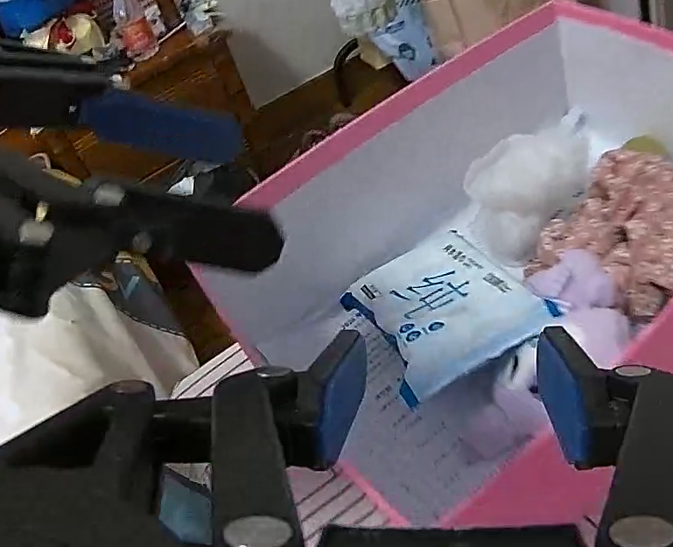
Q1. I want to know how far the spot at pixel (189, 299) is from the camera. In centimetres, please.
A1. It's roughly 138.0 centimetres from the lens.

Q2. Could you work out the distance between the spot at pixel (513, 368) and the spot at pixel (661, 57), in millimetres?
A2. Looks like 205 millimetres.

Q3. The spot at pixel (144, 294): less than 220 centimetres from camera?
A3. yes

